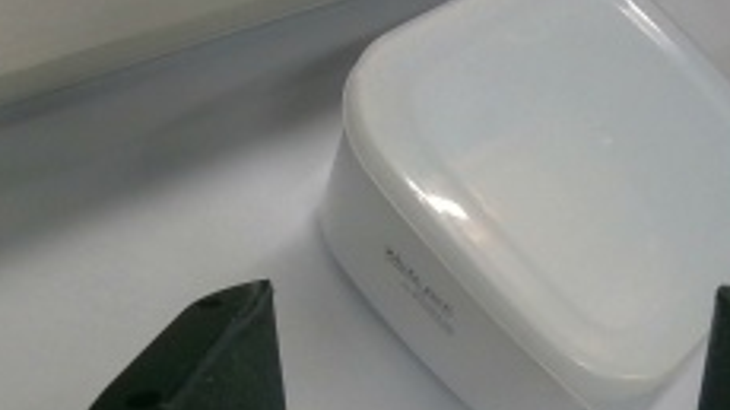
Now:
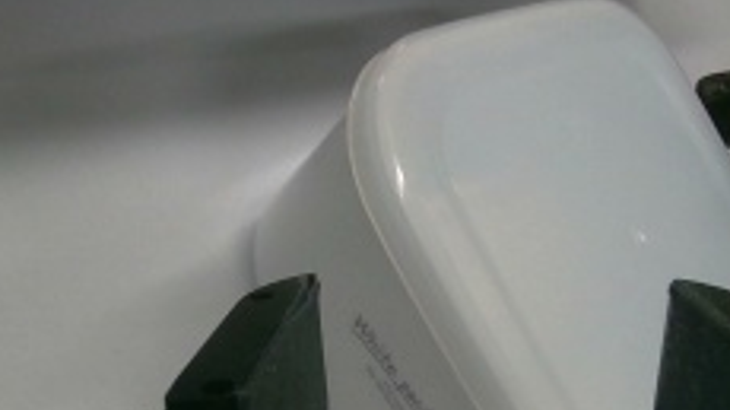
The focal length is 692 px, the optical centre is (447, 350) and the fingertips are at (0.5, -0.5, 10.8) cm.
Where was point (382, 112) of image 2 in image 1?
[365, 110]
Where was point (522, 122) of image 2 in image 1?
[484, 81]
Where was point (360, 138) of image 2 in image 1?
[352, 126]
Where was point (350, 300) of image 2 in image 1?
[377, 237]
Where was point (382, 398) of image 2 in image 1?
[418, 304]
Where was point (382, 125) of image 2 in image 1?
[365, 113]
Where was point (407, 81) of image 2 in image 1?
[382, 77]
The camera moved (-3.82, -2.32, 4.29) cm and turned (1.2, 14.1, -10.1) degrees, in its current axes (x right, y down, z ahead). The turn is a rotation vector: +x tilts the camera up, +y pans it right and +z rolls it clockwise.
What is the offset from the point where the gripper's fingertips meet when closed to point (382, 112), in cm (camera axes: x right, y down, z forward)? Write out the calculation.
In image 1: (365, 110)
Lens distortion: small
Corrected for the turn = (365, 110) rotated by (-1.2, -14.1, 10.1) degrees = (231, 87)
Shift in x = 231 - 382 = -151 px
Pixels from centre = 231 - 447 = -216 px
Depth = (focal length * move right - pixels from centre * move ahead) / shift = (692 * (-3.82) - (-216) * 4.29) / (-151) = (-2643.44 - (-926.64)) / (-151) = -1716.8 / (-151) = 11.4 cm
Right of the camera = (x - centre x) * depth / focal length = (382 - 447) * 11.4 / 692 = -1.1 cm
Down from the camera = (y - centre y) * depth / focal length = (112 - 350) * 11.4 / 692 = -3.9 cm
Offset = (right, down, depth) - fingertips = (-1.1, -3.9, 11.4) - (0.5, -0.5, 10.8) = (-1.6, -3.4, 0.6) cm
If I closed now, would that point be between the fingertips? no
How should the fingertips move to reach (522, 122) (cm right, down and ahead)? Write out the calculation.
In image 1: (484, 81)
Lens distortion: small
Corrected for the turn = (484, 81) rotated by (-1.2, -14.1, 10.1) degrees = (359, 91)
Shift in x = 359 - 522 = -163 px
Pixels from centre = 359 - 447 = -88 px
Depth = (focal length * move right - pixels from centre * move ahead) / shift = (692 * (-3.82) - (-88) * 4.29) / (-163) = (-2643.44 - (-377.52)) / (-163) = -2265.92 / (-163) = 13.9 cm
Right of the camera = (x - centre x) * depth / focal length = (522 - 447) * 13.9 / 692 = 1.5 cm
Down from the camera = (y - centre y) * depth / focal length = (122 - 350) * 13.9 / 692 = -4.6 cm
Offset = (right, down, depth) - fingertips = (1.5, -4.6, 13.9) - (0.5, -0.5, 10.8) = (1.0, -4.1, 3.1) cm
If I closed now, would that point be between the fingertips? no
